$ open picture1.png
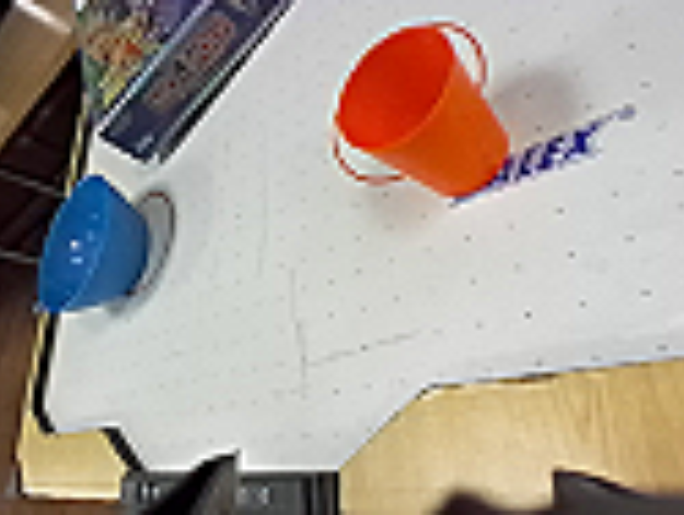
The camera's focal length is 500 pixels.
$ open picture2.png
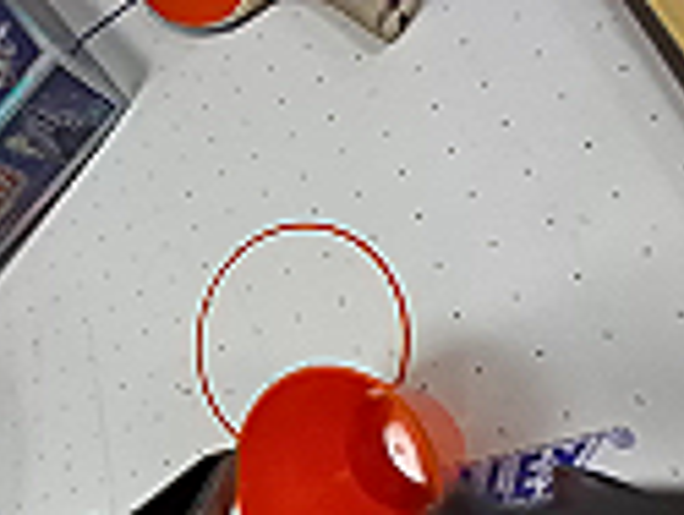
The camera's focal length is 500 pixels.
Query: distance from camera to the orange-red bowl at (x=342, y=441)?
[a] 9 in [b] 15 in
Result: [a]
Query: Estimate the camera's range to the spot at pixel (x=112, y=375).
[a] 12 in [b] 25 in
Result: [a]
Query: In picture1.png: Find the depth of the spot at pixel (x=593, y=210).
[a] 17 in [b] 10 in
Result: [b]
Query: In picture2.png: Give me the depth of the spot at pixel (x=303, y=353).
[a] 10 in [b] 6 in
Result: [a]
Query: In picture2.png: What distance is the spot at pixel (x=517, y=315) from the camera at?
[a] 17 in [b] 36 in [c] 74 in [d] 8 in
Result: [d]
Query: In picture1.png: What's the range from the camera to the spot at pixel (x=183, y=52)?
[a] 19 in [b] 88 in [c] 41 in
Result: [a]
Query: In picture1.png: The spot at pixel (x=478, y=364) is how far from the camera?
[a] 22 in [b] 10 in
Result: [b]
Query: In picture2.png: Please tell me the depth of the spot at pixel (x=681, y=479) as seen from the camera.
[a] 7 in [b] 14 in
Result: [a]
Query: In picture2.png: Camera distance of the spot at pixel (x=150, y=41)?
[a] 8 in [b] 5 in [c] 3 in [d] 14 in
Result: [d]
